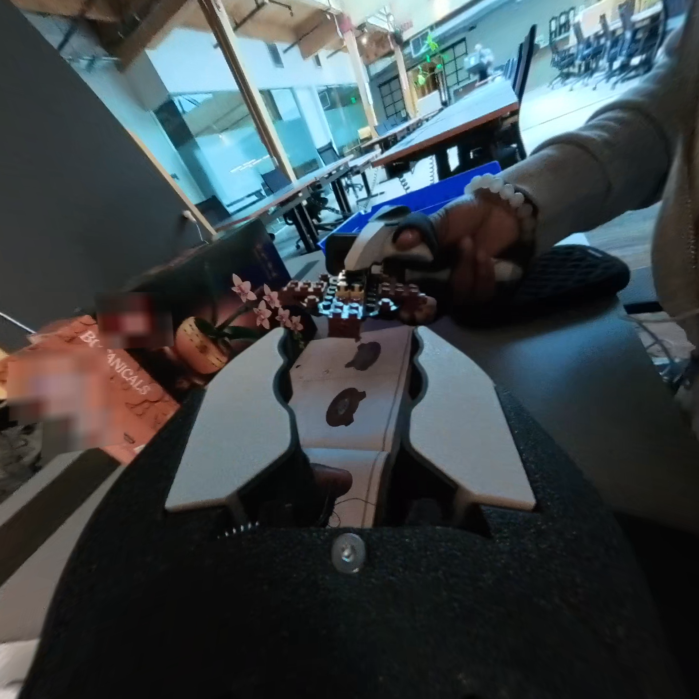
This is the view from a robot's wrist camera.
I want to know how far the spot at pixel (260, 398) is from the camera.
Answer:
It's roughly 3.5 inches from the lens.
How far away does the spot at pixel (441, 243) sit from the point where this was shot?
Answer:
Somewhere near 9.2 inches.
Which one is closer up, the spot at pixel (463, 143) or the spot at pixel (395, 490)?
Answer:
The closer one is the spot at pixel (395, 490).
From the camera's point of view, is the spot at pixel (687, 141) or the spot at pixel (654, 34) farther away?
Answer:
The spot at pixel (654, 34) is more distant.
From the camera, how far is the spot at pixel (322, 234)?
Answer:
Approximately 163.0 inches.
